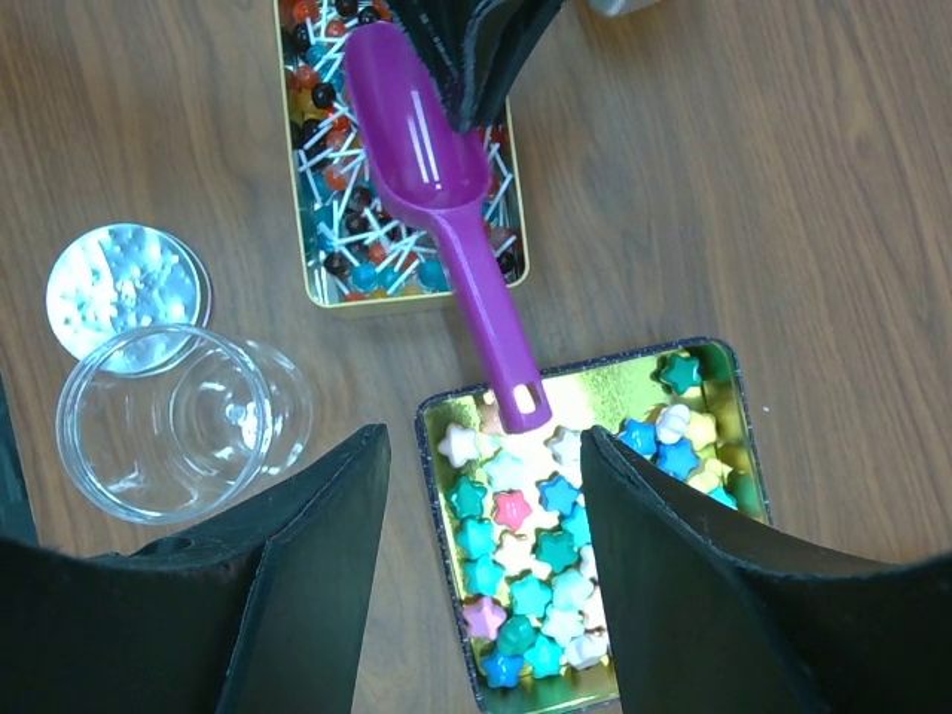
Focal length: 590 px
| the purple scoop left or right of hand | left |
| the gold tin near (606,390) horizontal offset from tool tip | right by 0.07 m |
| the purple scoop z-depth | 0.28 m |
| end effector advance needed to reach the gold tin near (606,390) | 0.13 m |
